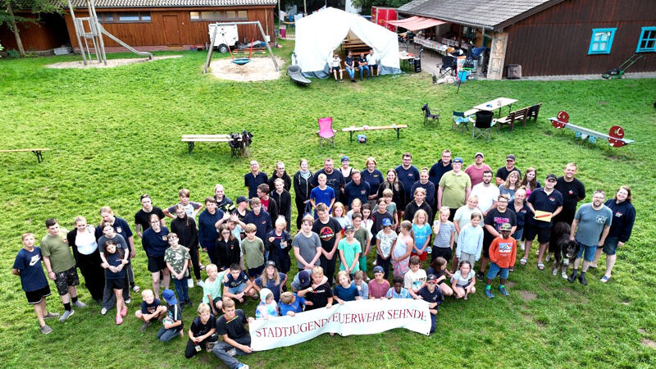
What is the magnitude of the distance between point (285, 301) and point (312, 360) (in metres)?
0.96

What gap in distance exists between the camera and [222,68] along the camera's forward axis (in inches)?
885

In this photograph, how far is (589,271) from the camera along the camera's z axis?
26.8 feet

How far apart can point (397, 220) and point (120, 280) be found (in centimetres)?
511

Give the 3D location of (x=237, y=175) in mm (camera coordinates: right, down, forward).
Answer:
(-2593, -270, 12133)

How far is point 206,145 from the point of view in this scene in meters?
14.2

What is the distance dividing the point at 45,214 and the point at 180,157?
13.3 ft

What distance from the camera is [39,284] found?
6.90 meters

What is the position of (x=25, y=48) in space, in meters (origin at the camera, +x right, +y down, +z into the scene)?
(-19.34, -8.69, 27.14)

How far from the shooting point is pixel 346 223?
25.8 feet

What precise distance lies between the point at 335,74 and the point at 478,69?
25.8 ft

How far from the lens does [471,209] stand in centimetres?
774

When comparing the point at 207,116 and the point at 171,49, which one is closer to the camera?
the point at 207,116

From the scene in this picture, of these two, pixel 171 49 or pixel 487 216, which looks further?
pixel 171 49

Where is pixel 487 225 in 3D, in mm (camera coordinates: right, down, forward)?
(2876, 732, 7645)

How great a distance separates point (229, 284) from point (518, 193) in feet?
17.6

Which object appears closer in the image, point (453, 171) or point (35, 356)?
point (35, 356)

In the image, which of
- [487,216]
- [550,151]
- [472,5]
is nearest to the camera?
[487,216]

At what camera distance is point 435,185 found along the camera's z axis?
9.16 m

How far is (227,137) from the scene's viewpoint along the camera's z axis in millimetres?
13641

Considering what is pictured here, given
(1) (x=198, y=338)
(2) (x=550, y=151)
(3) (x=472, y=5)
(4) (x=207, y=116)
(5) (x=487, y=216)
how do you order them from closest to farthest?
(1) (x=198, y=338)
(5) (x=487, y=216)
(2) (x=550, y=151)
(4) (x=207, y=116)
(3) (x=472, y=5)

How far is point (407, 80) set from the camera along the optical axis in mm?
21141

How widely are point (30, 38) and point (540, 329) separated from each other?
106 ft
